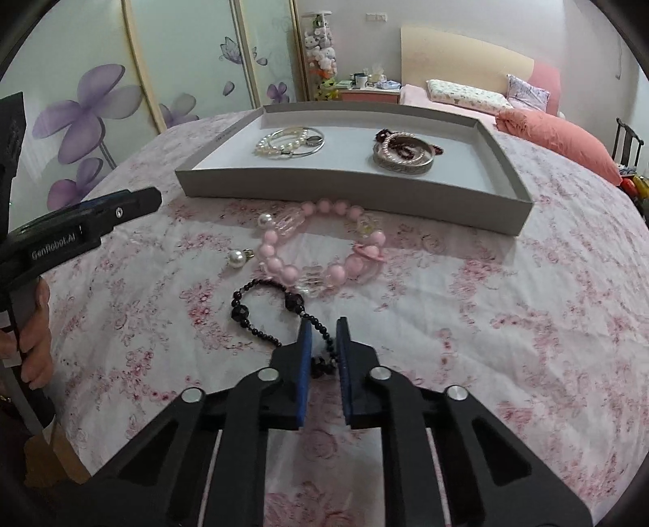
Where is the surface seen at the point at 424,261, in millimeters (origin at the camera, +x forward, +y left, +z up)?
(154, -65, 1)

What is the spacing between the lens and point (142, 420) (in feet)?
0.318

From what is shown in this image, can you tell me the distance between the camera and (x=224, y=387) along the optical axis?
11.3 centimetres

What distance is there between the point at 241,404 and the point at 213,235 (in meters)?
0.159

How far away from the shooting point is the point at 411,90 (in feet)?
4.892

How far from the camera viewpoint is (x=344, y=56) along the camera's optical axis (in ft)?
5.287

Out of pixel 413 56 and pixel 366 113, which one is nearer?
pixel 366 113

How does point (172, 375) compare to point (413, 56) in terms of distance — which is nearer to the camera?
point (172, 375)

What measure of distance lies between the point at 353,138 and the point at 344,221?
0.512 ft

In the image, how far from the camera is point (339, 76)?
177.2cm

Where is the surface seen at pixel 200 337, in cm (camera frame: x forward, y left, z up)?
(13.4, 7.5, -4.5)

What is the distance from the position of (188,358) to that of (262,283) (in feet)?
0.221

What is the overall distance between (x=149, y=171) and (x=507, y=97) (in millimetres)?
2332

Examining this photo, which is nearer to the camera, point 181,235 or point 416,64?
point 181,235

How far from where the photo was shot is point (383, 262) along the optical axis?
0.513 ft

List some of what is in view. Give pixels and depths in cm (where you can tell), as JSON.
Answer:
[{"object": "pink bead bracelet", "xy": [325, 255]}, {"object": "pearl earring", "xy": [237, 258], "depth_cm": 16.3}, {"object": "grey tray", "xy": [357, 190], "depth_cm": 17.6}, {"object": "metal bangle", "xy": [404, 154]}, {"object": "black bead bracelet", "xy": [268, 308]}]

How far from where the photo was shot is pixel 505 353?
0.350 feet

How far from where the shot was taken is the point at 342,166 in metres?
0.236
